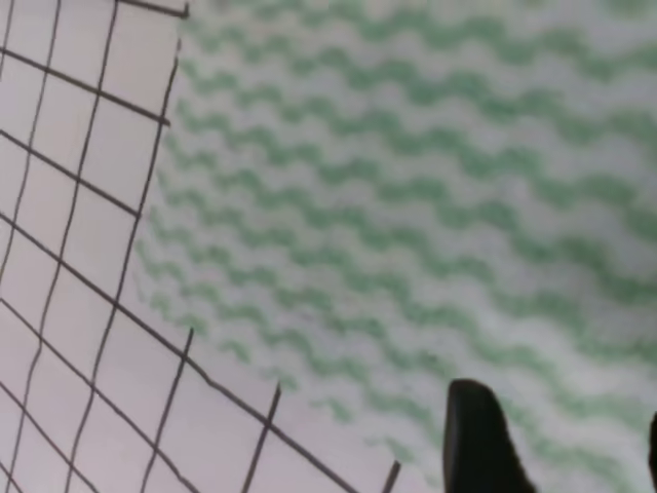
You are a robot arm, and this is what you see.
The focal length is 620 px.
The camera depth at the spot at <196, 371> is twenty-three centimetres.
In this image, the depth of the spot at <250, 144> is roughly twenty-two centimetres.
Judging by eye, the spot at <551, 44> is sixteen centimetres from the camera.
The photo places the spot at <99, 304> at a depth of twenty-seven centimetres.
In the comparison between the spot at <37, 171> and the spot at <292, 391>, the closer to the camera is the spot at <292, 391>.
